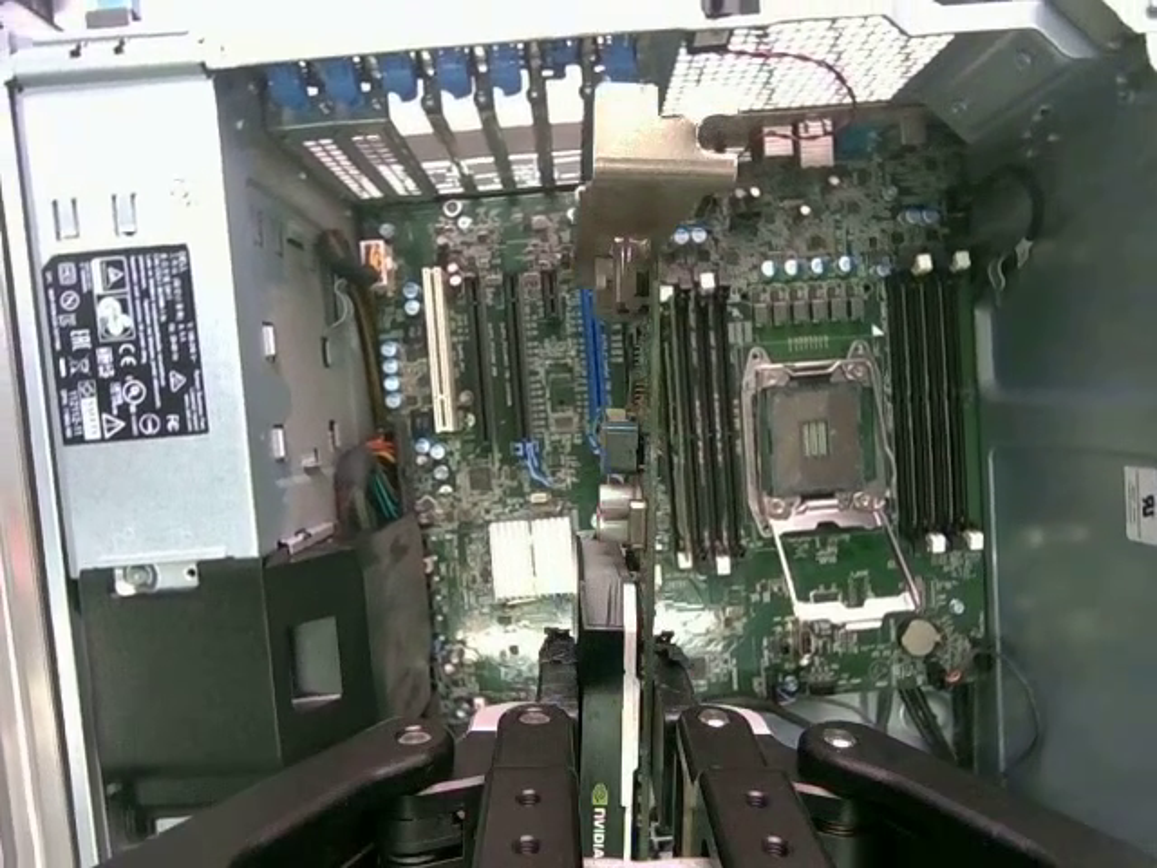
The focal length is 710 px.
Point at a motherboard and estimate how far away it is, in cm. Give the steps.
Location: (805, 411)
Edge pixels: (403, 453), (974, 398)
Size in pixels = √((974 − 403)² + (453 − 398)²) = 574 px
Physical size ≈ 30.9 cm
Distance = focal length × physical size / size in pixels = 710 × 30.9 / 574 = 38.2 cm
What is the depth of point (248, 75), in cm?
25.9
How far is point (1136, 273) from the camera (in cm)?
26.9
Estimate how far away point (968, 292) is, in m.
0.380
